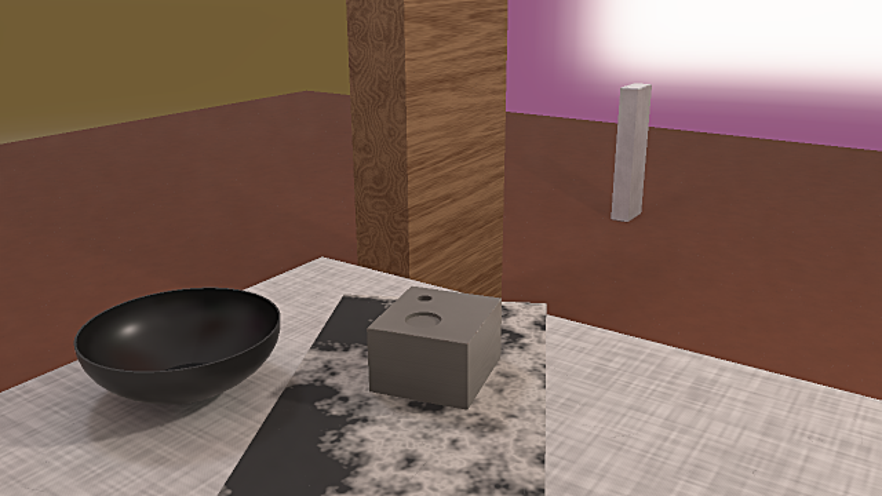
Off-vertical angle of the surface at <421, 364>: 0 degrees
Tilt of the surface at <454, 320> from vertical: 90 degrees
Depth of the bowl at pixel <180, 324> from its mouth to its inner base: 5 centimetres
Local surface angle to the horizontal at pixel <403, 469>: 0 degrees
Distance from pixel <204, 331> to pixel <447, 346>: 25 centimetres
